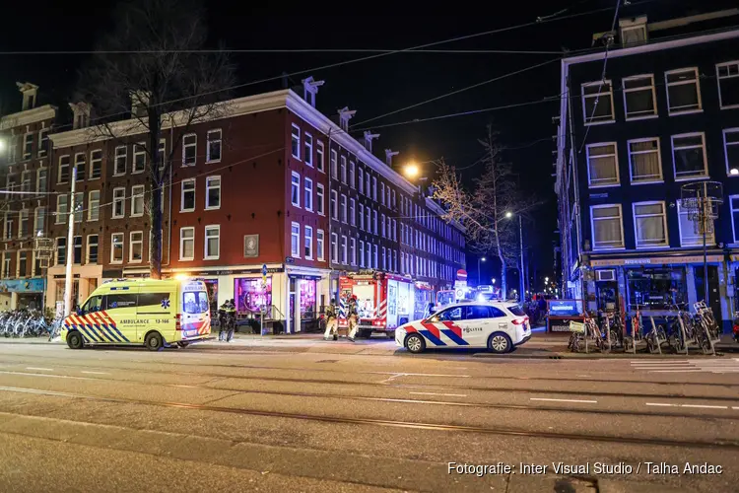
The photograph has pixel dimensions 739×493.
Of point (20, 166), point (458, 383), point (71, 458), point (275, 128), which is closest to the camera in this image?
point (71, 458)

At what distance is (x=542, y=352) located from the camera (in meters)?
16.0

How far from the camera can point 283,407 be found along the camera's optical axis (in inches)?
316

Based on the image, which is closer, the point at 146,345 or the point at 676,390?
the point at 676,390

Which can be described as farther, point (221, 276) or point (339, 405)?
point (221, 276)

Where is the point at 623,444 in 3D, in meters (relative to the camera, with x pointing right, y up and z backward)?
(2.93, -2.28, -5.82)

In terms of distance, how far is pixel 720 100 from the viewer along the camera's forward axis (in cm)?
2577

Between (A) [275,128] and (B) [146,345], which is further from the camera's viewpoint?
(A) [275,128]

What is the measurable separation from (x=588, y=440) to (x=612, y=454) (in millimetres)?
503

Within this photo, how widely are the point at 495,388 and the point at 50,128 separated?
1625 inches

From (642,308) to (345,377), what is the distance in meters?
20.2

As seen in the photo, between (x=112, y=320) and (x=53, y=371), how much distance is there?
22.8ft

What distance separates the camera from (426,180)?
6156 cm

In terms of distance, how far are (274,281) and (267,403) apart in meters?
20.6

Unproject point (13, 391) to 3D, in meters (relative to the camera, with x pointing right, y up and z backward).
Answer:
(-6.80, -2.77, -9.62)

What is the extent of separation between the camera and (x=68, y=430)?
22.2 ft

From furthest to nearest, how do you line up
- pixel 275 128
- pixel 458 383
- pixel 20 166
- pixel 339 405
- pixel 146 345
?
pixel 20 166 > pixel 275 128 > pixel 146 345 > pixel 458 383 > pixel 339 405

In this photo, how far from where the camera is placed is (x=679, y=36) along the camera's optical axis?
25.8 m

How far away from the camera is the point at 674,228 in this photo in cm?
2569

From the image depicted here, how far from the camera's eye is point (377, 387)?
384 inches

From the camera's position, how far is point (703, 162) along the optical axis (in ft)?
85.3

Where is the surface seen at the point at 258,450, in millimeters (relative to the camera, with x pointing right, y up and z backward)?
(-1272, -2335, -5789)

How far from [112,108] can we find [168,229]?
27.9ft
